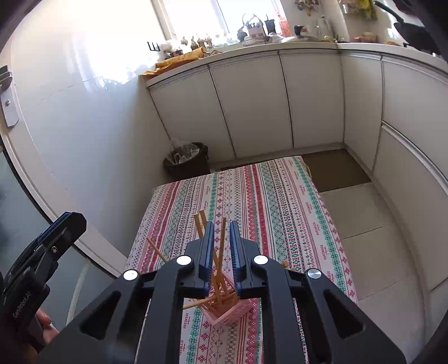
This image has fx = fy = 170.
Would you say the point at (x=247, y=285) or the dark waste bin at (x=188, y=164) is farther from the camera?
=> dark waste bin at (x=188, y=164)
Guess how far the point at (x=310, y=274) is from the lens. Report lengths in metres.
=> 0.066
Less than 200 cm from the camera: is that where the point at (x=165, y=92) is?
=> Yes.
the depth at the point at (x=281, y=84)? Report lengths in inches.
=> 32.6
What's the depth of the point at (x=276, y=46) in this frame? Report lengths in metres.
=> 0.680
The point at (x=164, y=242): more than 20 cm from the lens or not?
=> Yes.
